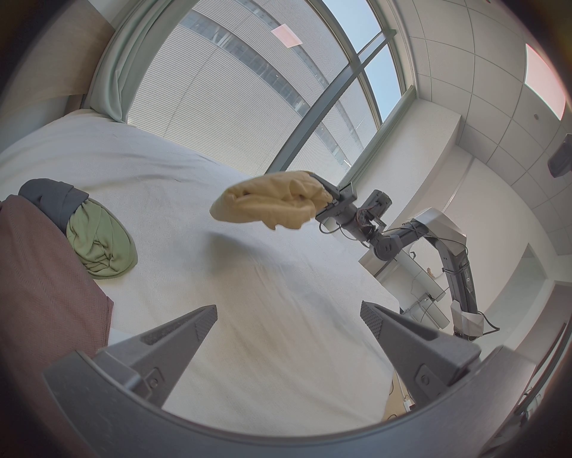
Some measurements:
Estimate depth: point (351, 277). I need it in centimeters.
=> 72.9 centimeters or so.
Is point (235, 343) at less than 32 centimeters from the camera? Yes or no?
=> Yes
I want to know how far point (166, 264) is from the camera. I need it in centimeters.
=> 22.1 centimeters.
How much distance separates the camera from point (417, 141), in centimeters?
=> Approximately 152.3 centimeters.
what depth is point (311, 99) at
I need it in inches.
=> It's 46.9 inches away.
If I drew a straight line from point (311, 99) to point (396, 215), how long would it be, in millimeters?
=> Roughly 1647 millimeters.
